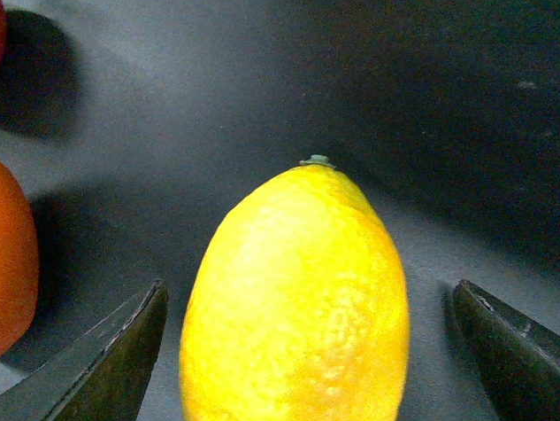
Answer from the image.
Operator: What's the straight distance from the surface at (357, 240) over to the orange seen at (9, 254)?
1: 79.2cm
2: 20.9cm
3: 10.7cm
4: 40.7cm
Robot: 3: 10.7cm
Operator: From where this photo was taken, how far away is the yellow lemon seen at (296, 299)?
1: 3.7cm
2: 6.8cm
Robot: 2: 6.8cm
Operator: Estimate the distance between the camera and the surface at (521, 60).
1: 11.5cm
2: 5.5cm
3: 1.3cm
4: 2.7cm
Robot: 1: 11.5cm
Operator: Need to know the nearer one: the orange seen at (9, 254) or the surface at (180, 111).
1: the surface at (180, 111)
2: the orange seen at (9, 254)
Robot: 2: the orange seen at (9, 254)
Operator: Which one is less deep in the scene, the surface at (357, 240) or the surface at (157, 194)?
1: the surface at (357, 240)
2: the surface at (157, 194)
Robot: 1: the surface at (357, 240)
Operator: For this image, is the surface at (284, 35) less than 30cm away from the camera?
1: No
2: Yes
Robot: 2: Yes
Operator: how far behind the surface at (268, 363), depth-wise, is the surface at (444, 61)?
1: 5.4cm
2: 2.6cm
Robot: 1: 5.4cm
